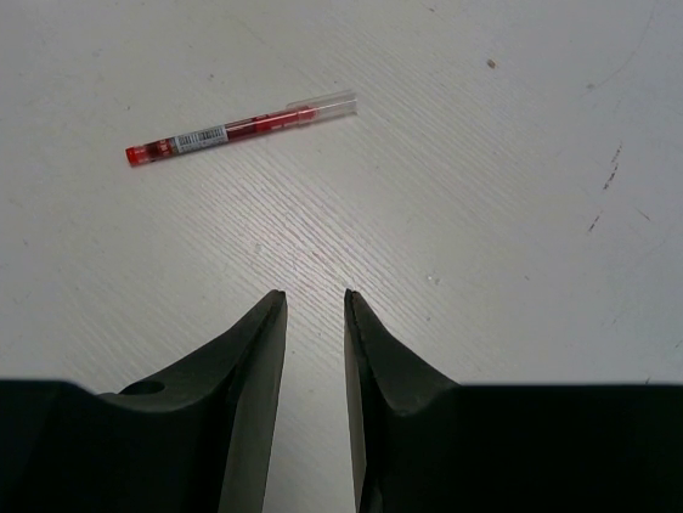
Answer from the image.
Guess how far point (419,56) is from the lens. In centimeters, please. Depth: 31.7 cm.
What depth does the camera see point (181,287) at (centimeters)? 26.5 cm.
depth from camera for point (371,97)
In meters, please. Its depth is about 0.305 m.
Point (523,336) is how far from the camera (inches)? I'd say 11.3 in.
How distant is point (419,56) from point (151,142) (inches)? Just about 7.2 in.
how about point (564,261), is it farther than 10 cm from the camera yes
